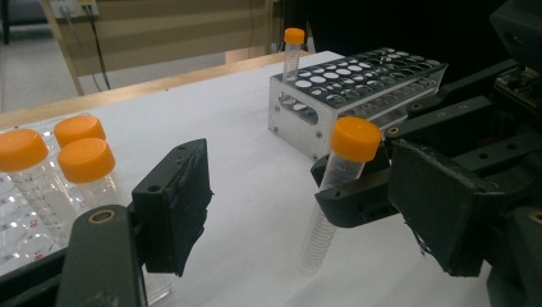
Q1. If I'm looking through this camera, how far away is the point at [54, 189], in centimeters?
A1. Around 14.3 centimeters.

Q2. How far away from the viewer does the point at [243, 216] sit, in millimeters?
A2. About 252 millimeters.

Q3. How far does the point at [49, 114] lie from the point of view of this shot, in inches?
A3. About 16.4 inches from the camera.

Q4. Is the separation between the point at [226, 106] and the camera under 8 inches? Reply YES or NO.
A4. NO

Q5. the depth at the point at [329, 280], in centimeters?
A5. Somewhere near 20.7 centimeters.

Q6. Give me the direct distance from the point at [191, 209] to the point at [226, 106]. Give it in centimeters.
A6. Estimated: 34.4 centimeters.

